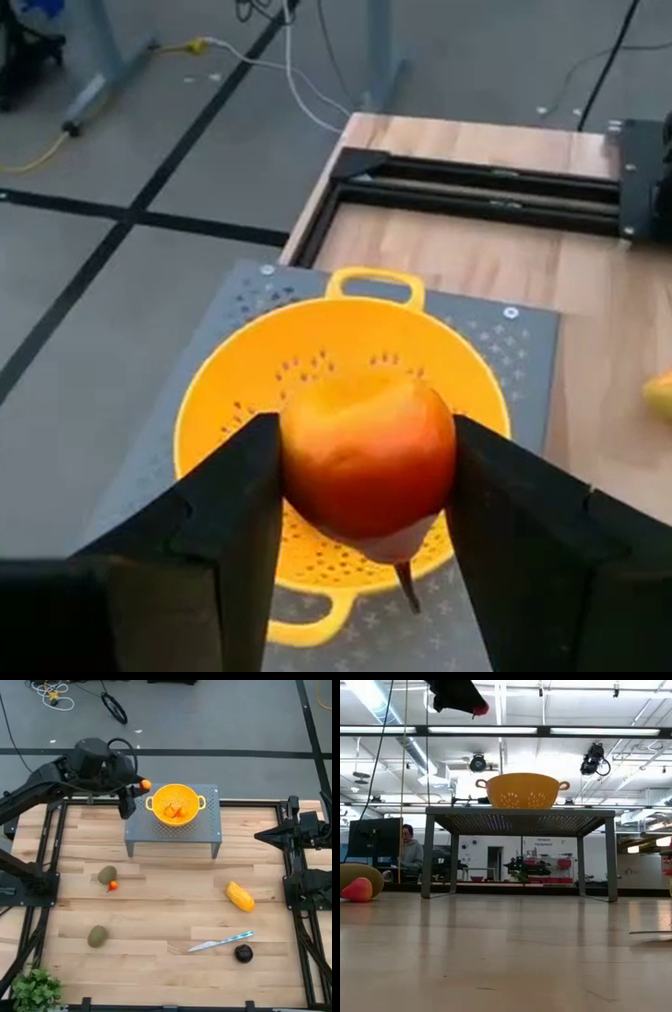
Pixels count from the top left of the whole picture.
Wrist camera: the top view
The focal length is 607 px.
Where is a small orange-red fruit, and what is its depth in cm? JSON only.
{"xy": [364, 448], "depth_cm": 8.6}
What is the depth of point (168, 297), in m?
1.821
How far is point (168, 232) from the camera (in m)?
2.007
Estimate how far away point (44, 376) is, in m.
1.679
